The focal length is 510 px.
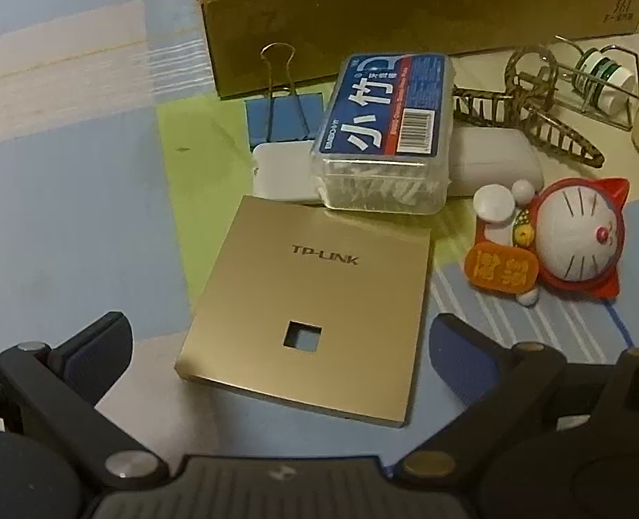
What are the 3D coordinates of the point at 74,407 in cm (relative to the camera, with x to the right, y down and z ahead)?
(-3.9, 2.5, 7.4)

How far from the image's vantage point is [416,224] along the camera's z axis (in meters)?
0.233

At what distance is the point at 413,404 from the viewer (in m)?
0.188

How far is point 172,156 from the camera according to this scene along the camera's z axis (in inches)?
10.09

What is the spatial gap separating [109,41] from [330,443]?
12.09 inches

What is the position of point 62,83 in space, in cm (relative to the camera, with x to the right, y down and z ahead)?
(-17.1, -11.4, 29.3)

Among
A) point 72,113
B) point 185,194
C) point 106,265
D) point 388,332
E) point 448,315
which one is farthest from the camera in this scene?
point 72,113

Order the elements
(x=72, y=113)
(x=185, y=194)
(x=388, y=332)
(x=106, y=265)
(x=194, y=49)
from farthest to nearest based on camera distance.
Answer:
(x=194, y=49), (x=72, y=113), (x=185, y=194), (x=106, y=265), (x=388, y=332)

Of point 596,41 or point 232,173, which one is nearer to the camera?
point 232,173

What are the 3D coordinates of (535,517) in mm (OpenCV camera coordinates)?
(26, 32, 52)

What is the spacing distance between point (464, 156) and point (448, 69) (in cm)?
4.3

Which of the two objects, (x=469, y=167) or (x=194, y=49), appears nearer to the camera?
(x=469, y=167)

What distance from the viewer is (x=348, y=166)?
8.00 inches

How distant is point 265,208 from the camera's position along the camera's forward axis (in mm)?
228

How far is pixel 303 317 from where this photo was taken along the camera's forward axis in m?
0.198

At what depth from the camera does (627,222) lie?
23.1cm

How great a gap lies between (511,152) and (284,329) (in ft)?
0.465

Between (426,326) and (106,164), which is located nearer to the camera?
(426,326)

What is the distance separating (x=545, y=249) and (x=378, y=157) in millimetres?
79

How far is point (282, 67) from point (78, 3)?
225 mm

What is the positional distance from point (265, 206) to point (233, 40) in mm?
96

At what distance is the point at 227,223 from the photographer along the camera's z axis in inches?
9.18

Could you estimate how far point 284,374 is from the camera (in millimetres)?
185
